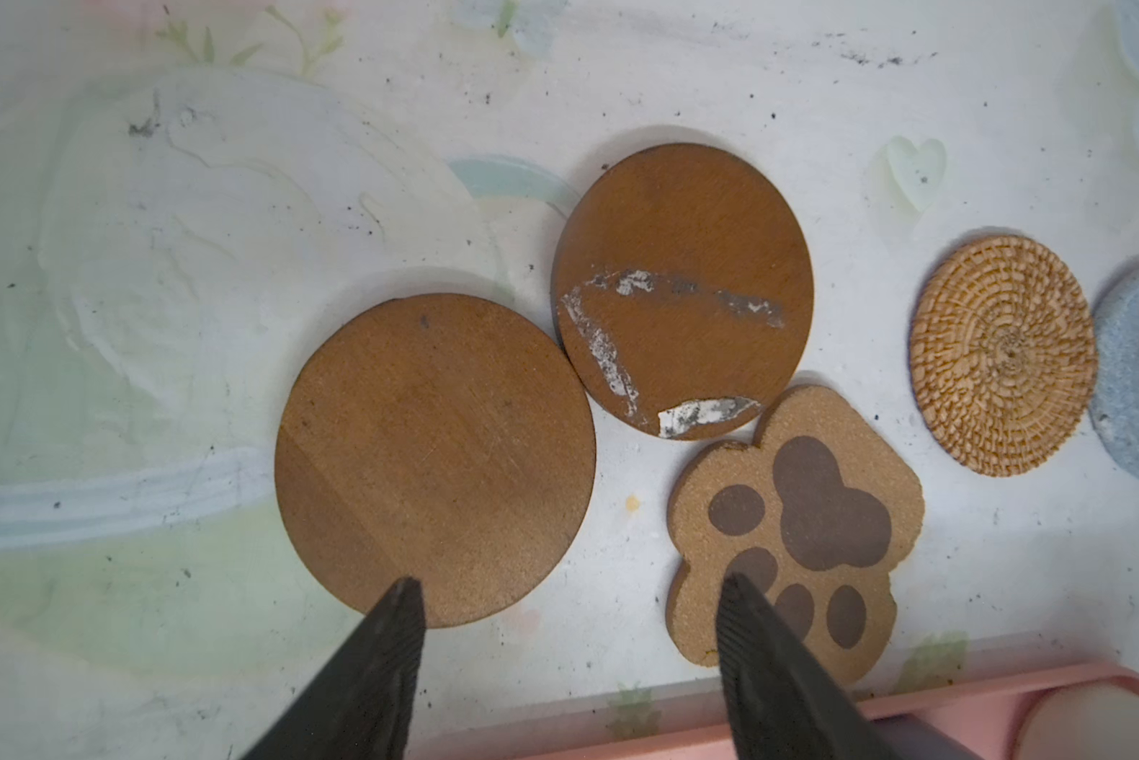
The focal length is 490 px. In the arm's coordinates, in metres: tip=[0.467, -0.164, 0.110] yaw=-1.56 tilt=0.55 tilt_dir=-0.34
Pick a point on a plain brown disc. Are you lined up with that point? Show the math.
Plain brown disc: at (434, 459)
Going straight down, the gripper lands at: (520, 493)
Error right in the picture ≈ -0.030 m
Error up in the picture ≈ 0.013 m
Picture right, in the arm's axes = (cos(yaw), sin(yaw)) = (cos(-1.56), sin(-1.56)) = (0.011, -1.000)
Picture up, in the arm's axes = (-sin(yaw), cos(yaw)) = (1.000, 0.011)
Move = error right × picture right + error up × picture up = -0.030 × (0.011, -1.000) + 0.013 × (1.000, 0.011) = (0.013, 0.030) m
New position = tip + move = (0.467, -0.164) + (0.013, 0.030) = (0.480, -0.134) m
Length of the move = √(0.013² + 0.030²) = 0.033 m
Lined up (within 0.02 m)? 0.033 ≥ 0.02, so no
